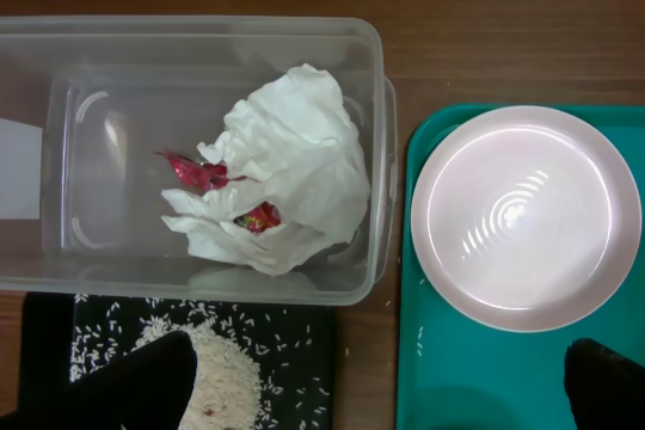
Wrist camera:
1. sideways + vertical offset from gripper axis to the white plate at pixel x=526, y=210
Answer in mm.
right: 124 mm, down: 69 mm
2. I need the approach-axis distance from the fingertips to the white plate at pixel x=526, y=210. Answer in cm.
around 23.0 cm
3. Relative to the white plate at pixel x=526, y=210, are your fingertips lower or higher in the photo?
lower
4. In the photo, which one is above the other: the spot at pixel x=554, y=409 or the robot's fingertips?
the robot's fingertips
